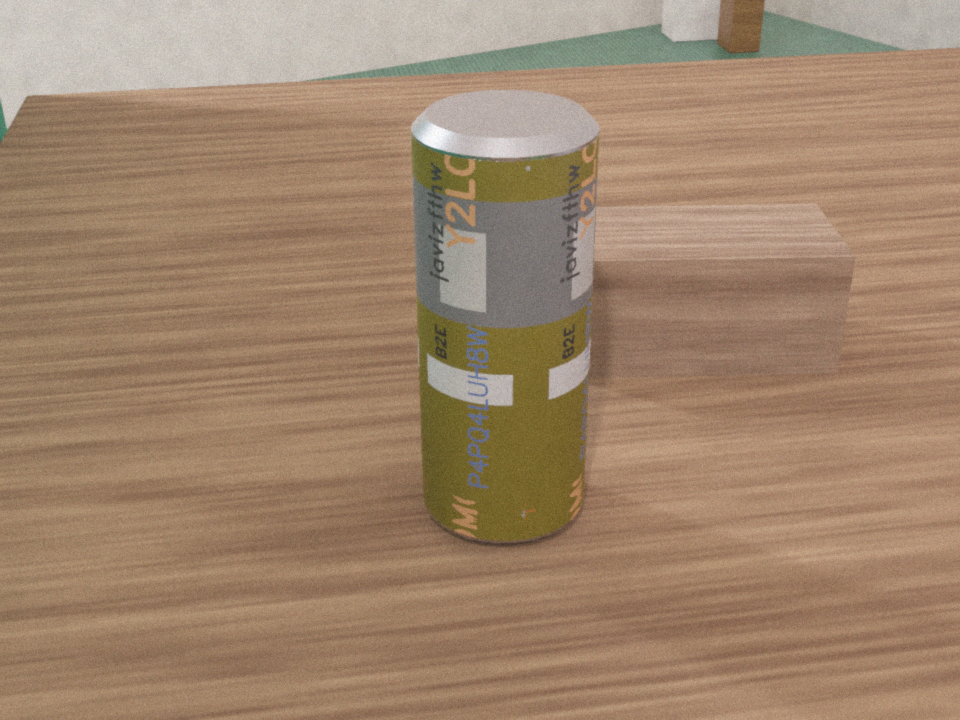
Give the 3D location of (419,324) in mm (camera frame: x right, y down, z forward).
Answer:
(-18, -11, 363)

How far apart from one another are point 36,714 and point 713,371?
0.277 m

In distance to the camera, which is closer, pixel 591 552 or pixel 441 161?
pixel 441 161

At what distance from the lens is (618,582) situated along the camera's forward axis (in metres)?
0.367

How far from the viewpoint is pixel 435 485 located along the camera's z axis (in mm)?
381

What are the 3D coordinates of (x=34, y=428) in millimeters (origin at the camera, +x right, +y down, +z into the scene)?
(-165, 25, 447)

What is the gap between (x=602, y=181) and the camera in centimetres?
67.2

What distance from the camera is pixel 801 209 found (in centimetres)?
49.8

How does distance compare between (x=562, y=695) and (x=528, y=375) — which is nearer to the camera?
(x=562, y=695)

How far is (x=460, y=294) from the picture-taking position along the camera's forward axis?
0.340m

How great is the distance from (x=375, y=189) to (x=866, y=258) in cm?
26.1

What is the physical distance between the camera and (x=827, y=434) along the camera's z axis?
1.444 ft

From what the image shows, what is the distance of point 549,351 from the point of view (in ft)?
1.144

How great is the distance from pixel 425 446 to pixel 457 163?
0.328 ft

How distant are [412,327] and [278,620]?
0.622 feet

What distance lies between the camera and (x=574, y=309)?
13.73 inches

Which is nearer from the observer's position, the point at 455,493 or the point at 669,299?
the point at 455,493
